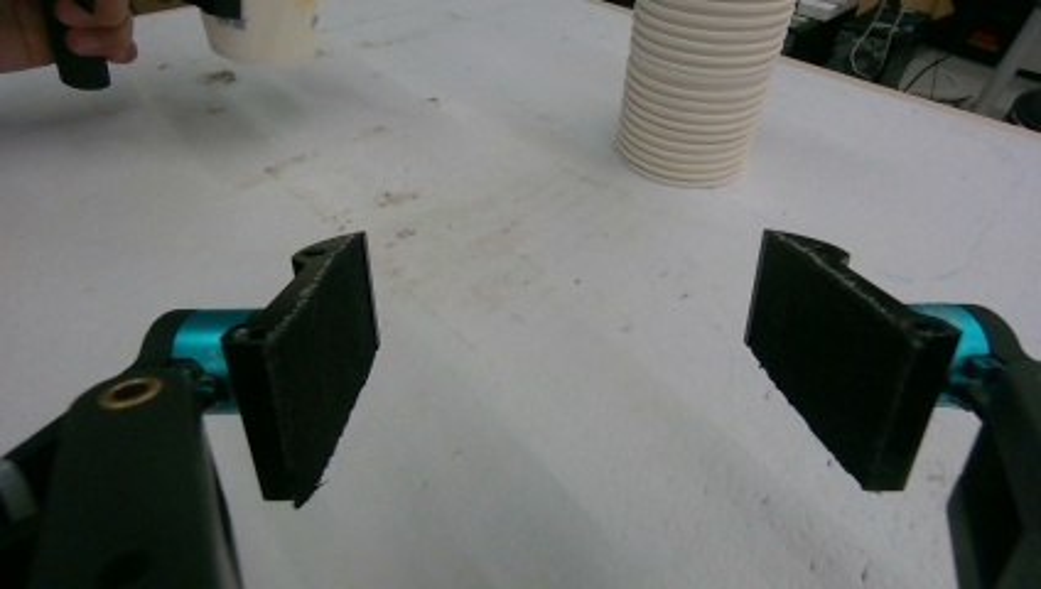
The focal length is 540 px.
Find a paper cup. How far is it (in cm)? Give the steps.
Pixel: (268, 38)
Edge pixels: (207, 33), (315, 33)
Apparent size = 315 − 207 = 108 px
Physical size ≈ 5.2 cm
Depth = focal length × physical size ÷ apparent size = 540 × 5.2 ÷ 108 = 26.0 cm
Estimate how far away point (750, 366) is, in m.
0.195
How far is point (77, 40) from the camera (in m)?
0.288
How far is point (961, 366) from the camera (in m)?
0.077
